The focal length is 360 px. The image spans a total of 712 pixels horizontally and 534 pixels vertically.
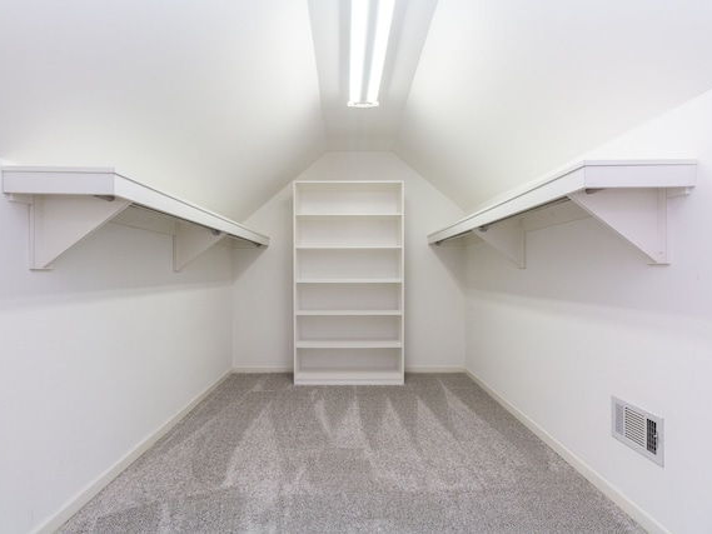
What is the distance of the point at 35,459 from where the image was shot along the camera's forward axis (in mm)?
1313

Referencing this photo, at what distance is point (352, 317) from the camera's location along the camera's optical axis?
361 cm

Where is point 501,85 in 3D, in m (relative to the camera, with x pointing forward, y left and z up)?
(1.81, -0.72, 0.91)

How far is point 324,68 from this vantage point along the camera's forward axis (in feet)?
7.30

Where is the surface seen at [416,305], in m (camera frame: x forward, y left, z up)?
(3.69, -0.61, -0.40)

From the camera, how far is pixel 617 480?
1.59m

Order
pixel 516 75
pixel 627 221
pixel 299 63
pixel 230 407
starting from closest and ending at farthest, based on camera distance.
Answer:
pixel 627 221 → pixel 516 75 → pixel 299 63 → pixel 230 407

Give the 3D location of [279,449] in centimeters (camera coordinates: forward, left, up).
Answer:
(205, 44, -105)

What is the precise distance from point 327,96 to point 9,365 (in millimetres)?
2306

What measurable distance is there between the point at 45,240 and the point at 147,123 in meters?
0.63

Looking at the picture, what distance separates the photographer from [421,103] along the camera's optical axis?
2.50m

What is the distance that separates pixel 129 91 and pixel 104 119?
15cm

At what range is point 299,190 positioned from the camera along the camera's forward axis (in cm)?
351

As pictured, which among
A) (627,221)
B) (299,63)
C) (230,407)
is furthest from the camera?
(230,407)

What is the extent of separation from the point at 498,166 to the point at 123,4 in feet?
7.01

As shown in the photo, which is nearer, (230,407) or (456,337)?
(230,407)

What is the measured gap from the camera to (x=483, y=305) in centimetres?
324

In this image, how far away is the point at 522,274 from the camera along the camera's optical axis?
2.53 metres

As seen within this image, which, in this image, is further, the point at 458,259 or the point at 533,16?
the point at 458,259

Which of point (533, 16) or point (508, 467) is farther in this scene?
point (508, 467)

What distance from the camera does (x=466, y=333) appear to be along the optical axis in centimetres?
366

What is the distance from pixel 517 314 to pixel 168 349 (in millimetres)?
2409

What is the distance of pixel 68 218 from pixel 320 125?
2078mm
